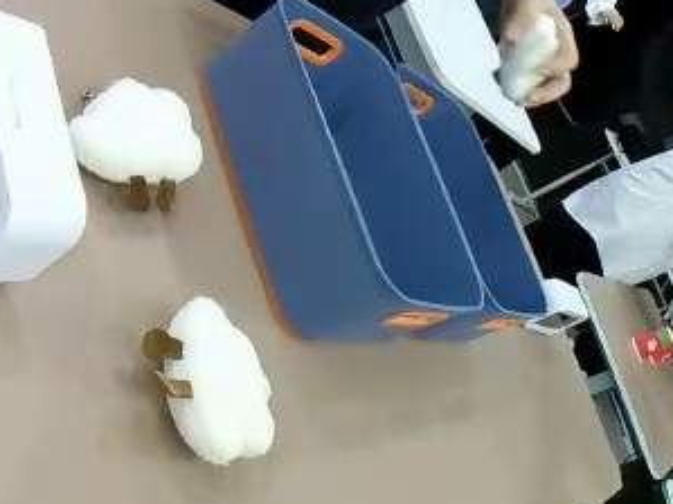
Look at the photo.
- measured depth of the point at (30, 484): 37 cm
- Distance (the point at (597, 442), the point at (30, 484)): 95 cm
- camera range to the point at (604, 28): 310 cm
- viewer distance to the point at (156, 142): 52 cm
